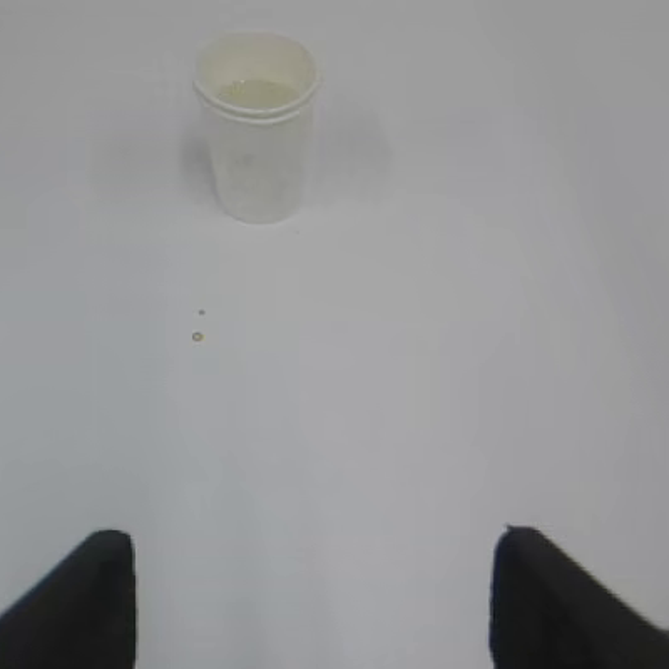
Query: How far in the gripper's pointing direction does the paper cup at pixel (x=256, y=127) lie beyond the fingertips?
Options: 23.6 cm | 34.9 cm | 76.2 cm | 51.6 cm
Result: 34.9 cm
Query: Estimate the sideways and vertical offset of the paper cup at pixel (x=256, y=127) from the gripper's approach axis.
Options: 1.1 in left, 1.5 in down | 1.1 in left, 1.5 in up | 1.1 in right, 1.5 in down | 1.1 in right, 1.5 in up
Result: 1.1 in left, 1.5 in up
